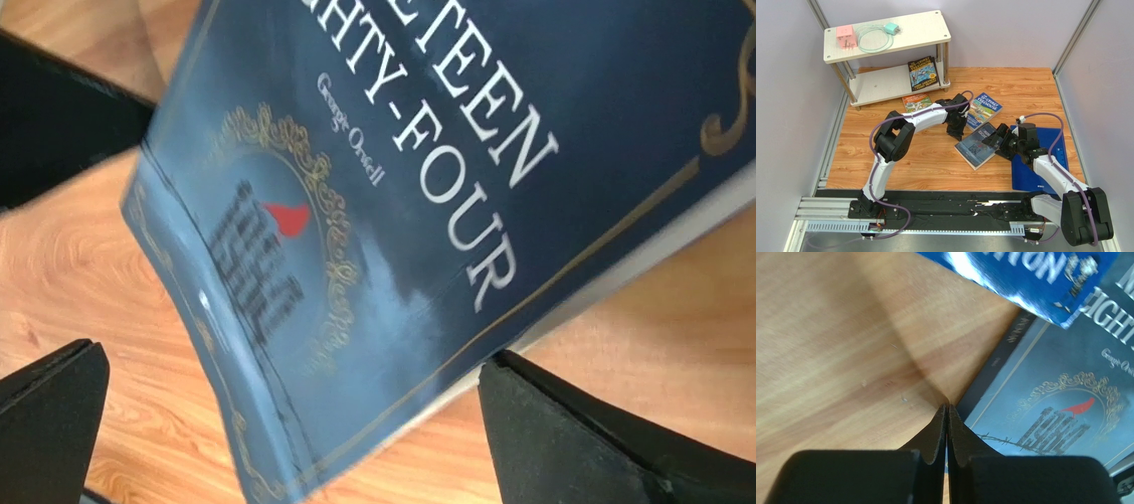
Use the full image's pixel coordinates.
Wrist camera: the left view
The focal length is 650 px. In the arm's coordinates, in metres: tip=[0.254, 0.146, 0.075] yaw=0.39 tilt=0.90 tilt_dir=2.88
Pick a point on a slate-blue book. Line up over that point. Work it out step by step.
Slate-blue book: at (440, 153)
Where the gripper would land: (380, 315)
Error right in the picture ≈ 0.014 m
Error up in the picture ≈ 0.044 m
Picture right, in the arm's axes = (cos(yaw), sin(yaw)) = (cos(0.39), sin(0.39)) = (0.925, 0.380)
Picture up, in the arm's axes = (-sin(yaw), cos(yaw)) = (-0.380, 0.925)
Move = error right × picture right + error up × picture up = 0.014 × (0.925, 0.380) + 0.044 × (-0.380, 0.925) = (-0.004, 0.046) m
Goal = tip + move = (0.254, 0.146) + (-0.004, 0.046) = (0.250, 0.192) m
Distance to move = √((-0.004)² + 0.046²) = 0.046 m
Lined up before moving (within 0.02 m)? 0.046 ≥ 0.02, so no
